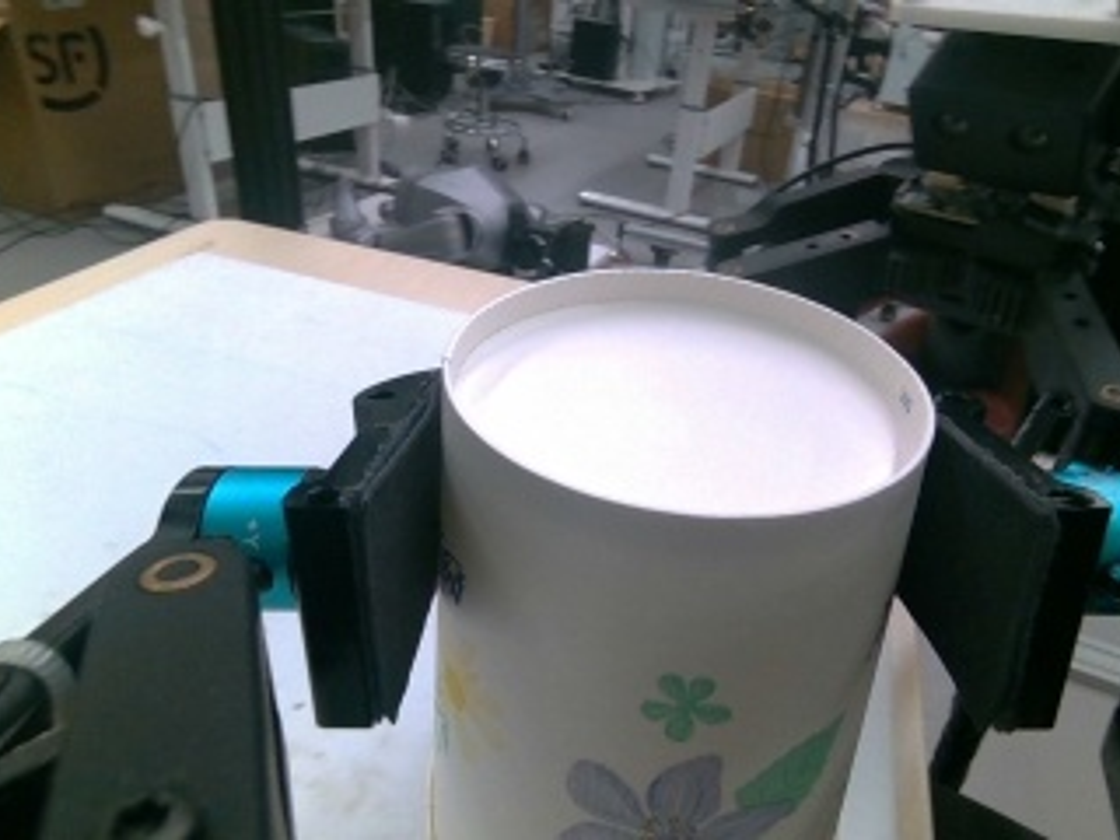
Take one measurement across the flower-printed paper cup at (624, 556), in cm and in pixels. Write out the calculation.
True size ≈ 5.2 cm
Edge pixels: (447, 551), (898, 566)
Size in pixels = √((898 - 447)² + (566 - 551)²) = 451 px
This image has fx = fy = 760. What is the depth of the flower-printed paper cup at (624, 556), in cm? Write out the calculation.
Distance from the camera = focal length × true size / size in pixels = 760 × 5.2 / 451 = 8.8 cm
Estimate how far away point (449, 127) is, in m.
3.373
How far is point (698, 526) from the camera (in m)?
0.073
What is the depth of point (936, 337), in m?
0.215
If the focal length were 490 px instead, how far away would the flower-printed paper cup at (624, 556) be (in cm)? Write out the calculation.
Distance from the camera = focal length × true size / size in pixels = 490 × 5.2 / 451 = 5.6 cm
